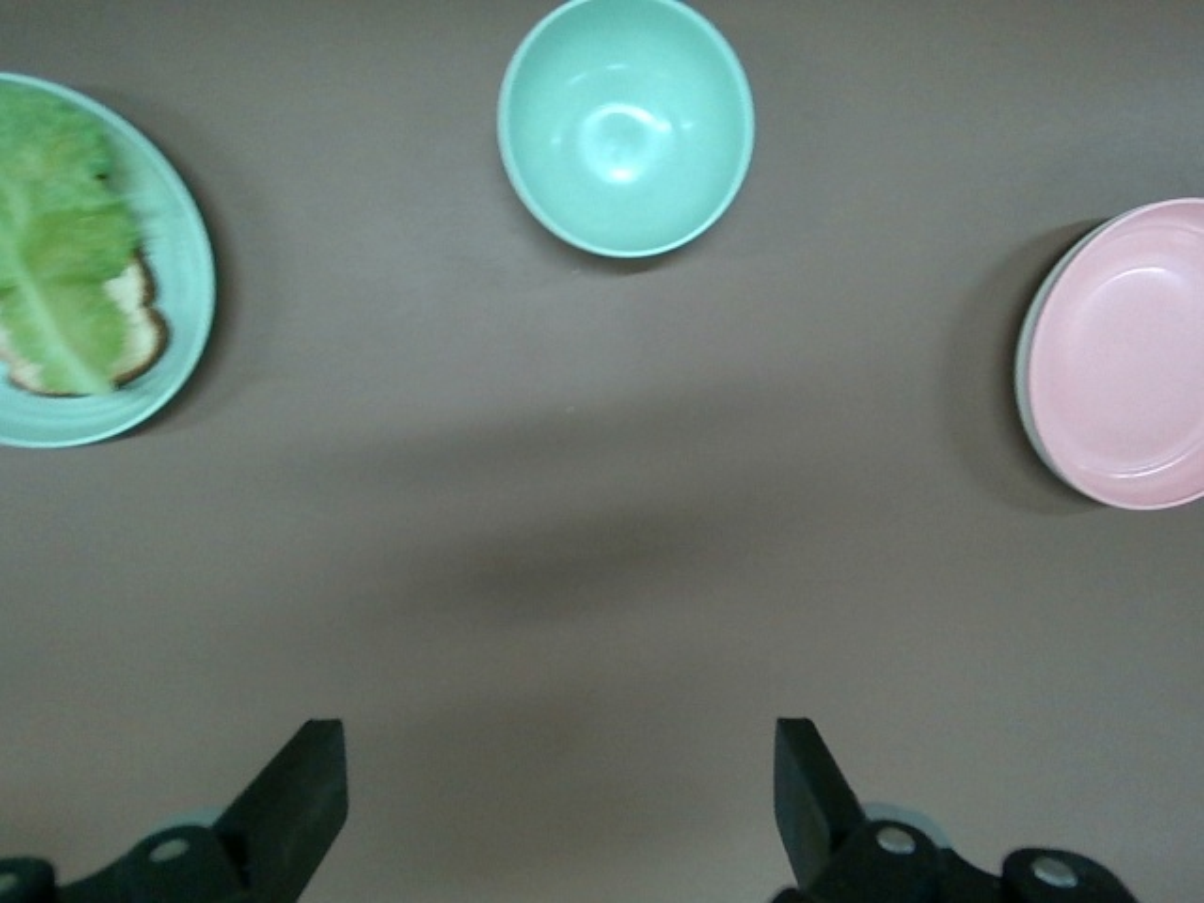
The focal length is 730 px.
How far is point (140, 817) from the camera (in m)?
0.49
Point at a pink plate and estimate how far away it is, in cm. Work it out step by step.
Pixel: (1110, 371)
Edges: (1110, 222), (1110, 503)
Apparent size = 503 - 222 = 281 px
True size ~ 18.2 cm
Distance from the camera = focal length * true size / apparent size = 730 * 18.2 / 281 = 47.3 cm
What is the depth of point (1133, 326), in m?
0.48
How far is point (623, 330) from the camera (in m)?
0.46
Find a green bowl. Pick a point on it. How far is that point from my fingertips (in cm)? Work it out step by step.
Where the fingertips would meet: pixel (562, 735), depth ~ 16.4 cm
Green bowl: pixel (625, 104), depth ~ 42.0 cm
Forward = object depth - fingertip depth = 42.0 - 16.4 = 25.6 cm
Right of the fingertips ~ 2.0 cm
Down from the fingertips ~ -26.8 cm
Total distance = sqrt(forward**2 + right**2 + down**2) = sqrt(25.6**2 + 2.0**2 + (-26.8)**2) = 37.1 cm
